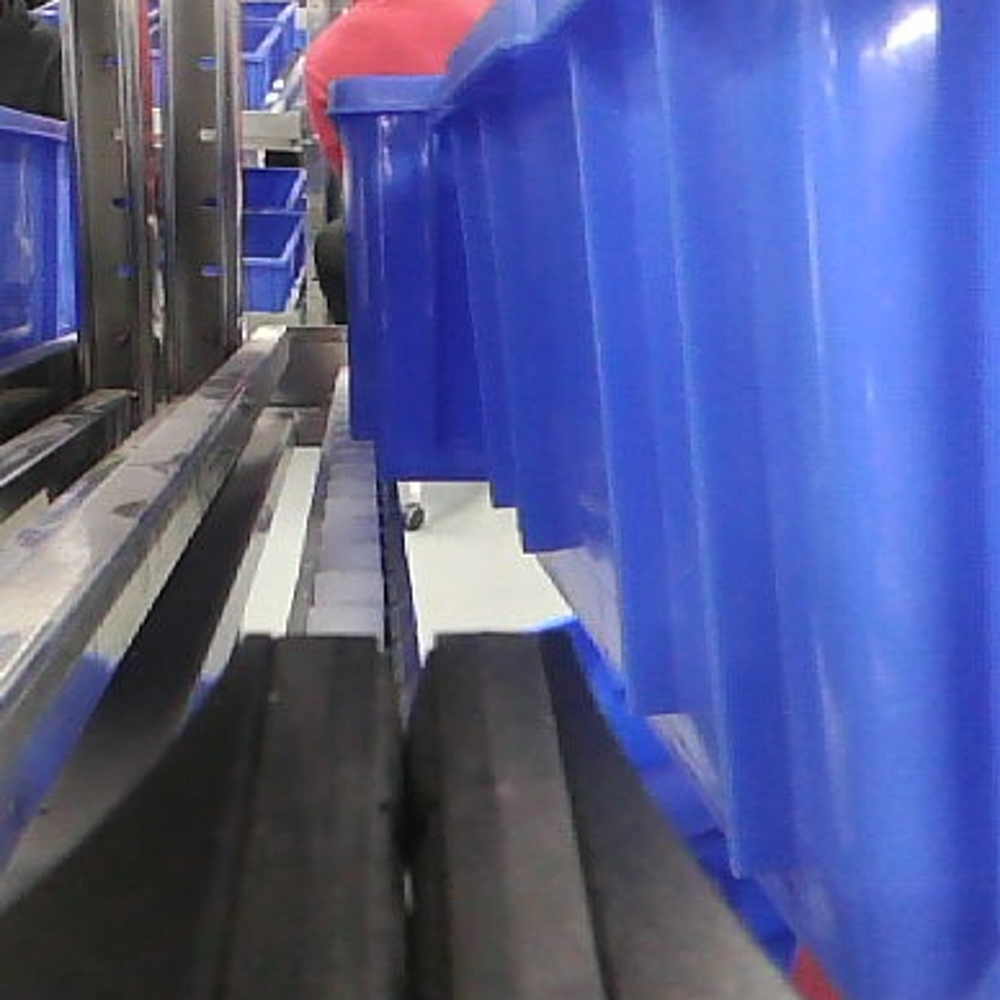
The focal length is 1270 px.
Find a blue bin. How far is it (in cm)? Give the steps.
Pixel: (416, 393)
Edge pixels: (379, 78), (423, 478)
Size in the image = sqrt((423 - 379)**2 + (478 - 78)**2) = 402 px
True size ~ 17.6 cm
Depth = focal length * true size / size in the image = 1270 * 17.6 / 402 = 55.6 cm
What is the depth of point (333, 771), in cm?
8.7
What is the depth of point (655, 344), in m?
0.231
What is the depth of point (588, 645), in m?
0.383
